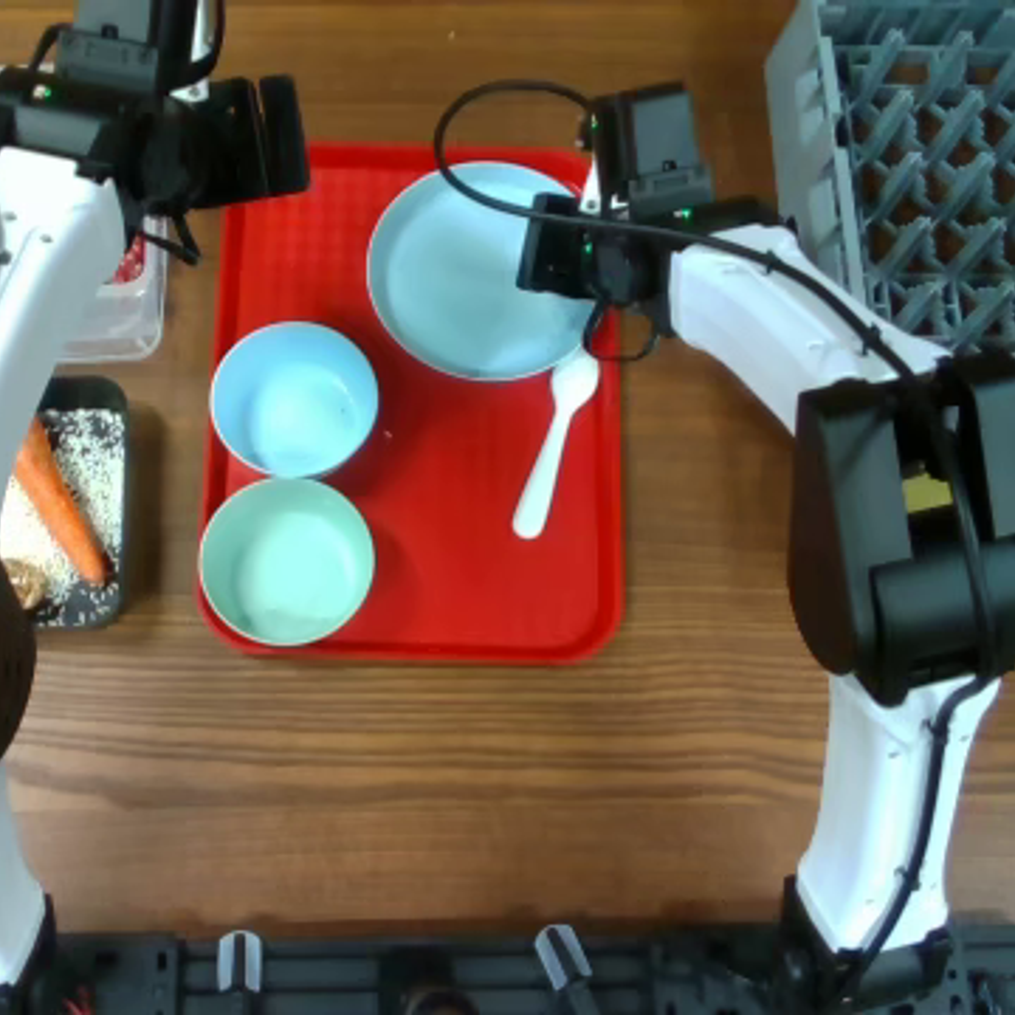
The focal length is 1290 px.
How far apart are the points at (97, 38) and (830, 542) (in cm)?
40.7
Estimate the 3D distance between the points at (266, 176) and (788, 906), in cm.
51.0
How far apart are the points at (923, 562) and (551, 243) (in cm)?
41.2
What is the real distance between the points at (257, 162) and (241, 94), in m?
0.038
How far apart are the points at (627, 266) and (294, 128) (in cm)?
20.8
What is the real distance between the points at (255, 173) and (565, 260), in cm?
24.7
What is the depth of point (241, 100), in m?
0.729
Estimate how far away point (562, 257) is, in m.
0.880
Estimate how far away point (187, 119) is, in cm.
68.9
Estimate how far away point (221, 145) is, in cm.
73.7
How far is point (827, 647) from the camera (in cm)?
56.2
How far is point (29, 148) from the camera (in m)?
0.553
